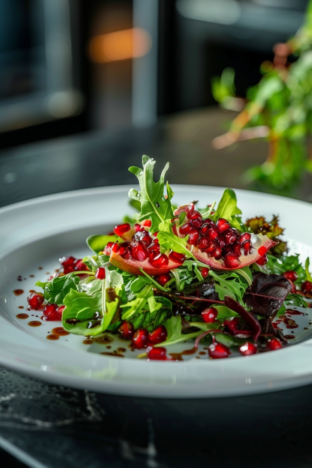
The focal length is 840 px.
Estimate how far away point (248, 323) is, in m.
0.55
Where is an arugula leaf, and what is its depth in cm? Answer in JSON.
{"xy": [152, 194], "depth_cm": 60.2}
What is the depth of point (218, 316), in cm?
56.6
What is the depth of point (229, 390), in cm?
46.8
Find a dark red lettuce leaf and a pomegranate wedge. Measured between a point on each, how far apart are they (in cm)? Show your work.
Dark red lettuce leaf: at (267, 294), depth ~ 58.6 cm
Pomegranate wedge: at (222, 243), depth ~ 59.2 cm
Offset across the image ~ 4.7 cm
Depth offset = 59.2 - 58.6 = 0.6 cm
Distance = sqrt(offset across the image**2 + depth offset**2) = sqrt(4.7**2 + 0.6**2) = 4.7 cm
